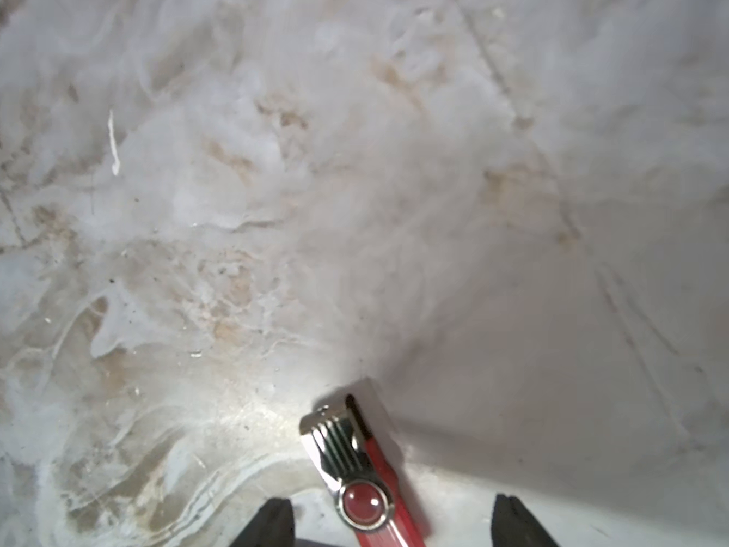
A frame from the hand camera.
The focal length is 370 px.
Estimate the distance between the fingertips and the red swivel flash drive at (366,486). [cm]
About 1.6 cm from the red swivel flash drive at (366,486).

